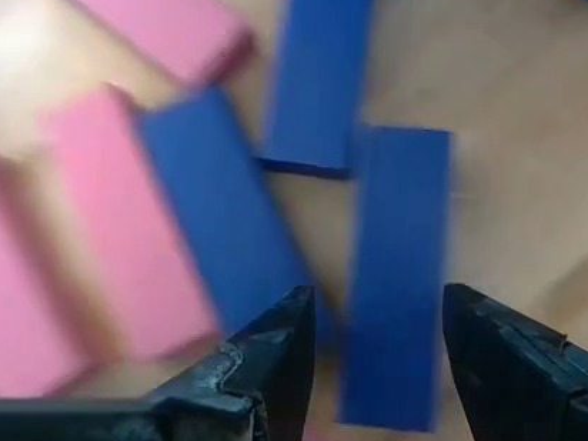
pixel (289, 251) depth estimate	112 mm
closest to lens, the blue block at pixel (393, 274) or pixel (86, 100)	the blue block at pixel (393, 274)
pixel (124, 386) z distance from camera	120 mm
pixel (323, 59) camera depth	121 mm
